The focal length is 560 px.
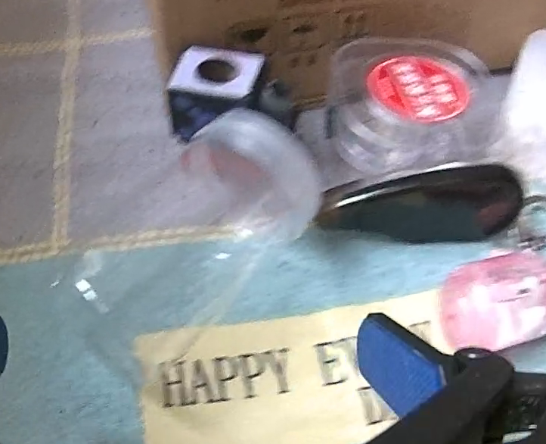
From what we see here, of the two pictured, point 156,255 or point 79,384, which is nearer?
point 79,384

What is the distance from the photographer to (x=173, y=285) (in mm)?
212

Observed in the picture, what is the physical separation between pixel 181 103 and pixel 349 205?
76 millimetres

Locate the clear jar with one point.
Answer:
(189, 236)

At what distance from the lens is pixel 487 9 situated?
0.258 metres

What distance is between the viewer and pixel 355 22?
0.243 metres

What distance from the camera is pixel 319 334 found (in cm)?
20.3

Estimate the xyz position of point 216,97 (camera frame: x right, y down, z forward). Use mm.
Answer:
(-21, -47, 211)

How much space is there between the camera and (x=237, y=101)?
210mm

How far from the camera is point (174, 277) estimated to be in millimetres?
214

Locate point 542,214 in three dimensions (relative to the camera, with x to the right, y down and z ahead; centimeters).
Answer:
(12.6, -0.2, 24.1)

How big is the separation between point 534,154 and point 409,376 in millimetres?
164

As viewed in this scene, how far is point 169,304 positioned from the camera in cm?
20.7

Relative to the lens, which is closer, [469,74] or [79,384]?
[79,384]

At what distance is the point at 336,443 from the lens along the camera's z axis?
0.580ft

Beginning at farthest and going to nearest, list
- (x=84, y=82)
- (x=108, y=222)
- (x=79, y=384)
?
(x=84, y=82) > (x=108, y=222) > (x=79, y=384)

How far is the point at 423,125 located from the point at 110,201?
134 mm

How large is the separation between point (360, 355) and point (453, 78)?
0.478 ft
